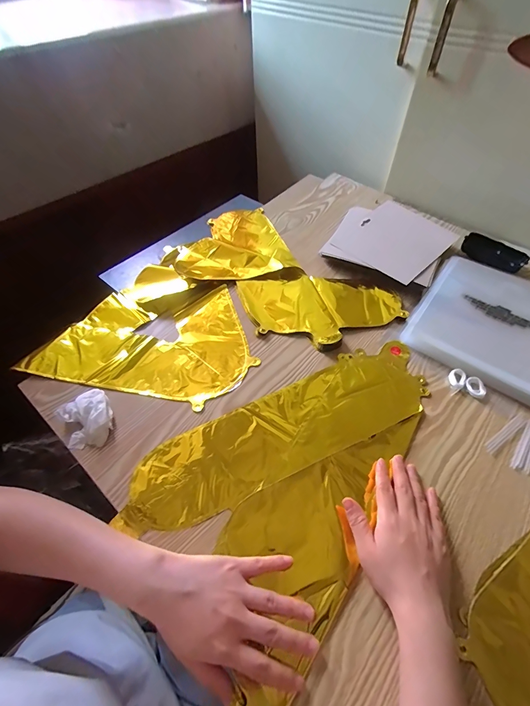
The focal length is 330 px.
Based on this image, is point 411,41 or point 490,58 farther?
point 411,41

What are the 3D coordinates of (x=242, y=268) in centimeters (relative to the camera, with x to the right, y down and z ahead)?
(-4.1, -15.6, 60.7)

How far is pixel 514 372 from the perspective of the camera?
46.7 centimetres

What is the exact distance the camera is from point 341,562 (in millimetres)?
338

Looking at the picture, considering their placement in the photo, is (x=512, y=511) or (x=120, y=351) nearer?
(x=512, y=511)

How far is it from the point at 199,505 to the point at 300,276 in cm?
41.6

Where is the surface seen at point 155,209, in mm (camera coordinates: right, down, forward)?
(-375, -492, 1127)

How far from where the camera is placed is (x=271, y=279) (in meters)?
0.610

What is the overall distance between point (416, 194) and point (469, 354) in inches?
17.58

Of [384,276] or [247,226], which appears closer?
[384,276]

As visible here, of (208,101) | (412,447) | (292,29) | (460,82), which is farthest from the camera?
(208,101)

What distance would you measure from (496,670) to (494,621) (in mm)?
36

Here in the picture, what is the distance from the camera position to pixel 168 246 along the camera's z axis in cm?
71.1

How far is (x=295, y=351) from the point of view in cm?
50.9

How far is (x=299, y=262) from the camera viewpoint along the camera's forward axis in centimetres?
64.5

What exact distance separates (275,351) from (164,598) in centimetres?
32.9

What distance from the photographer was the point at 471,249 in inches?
25.11

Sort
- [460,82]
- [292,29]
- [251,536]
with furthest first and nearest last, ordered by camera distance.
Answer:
1. [292,29]
2. [460,82]
3. [251,536]

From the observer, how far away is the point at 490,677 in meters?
0.294

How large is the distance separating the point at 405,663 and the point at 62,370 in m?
0.531

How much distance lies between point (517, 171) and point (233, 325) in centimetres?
59.5

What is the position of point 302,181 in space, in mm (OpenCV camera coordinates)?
(91, -417, 799)

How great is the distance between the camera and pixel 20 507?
32.1 centimetres
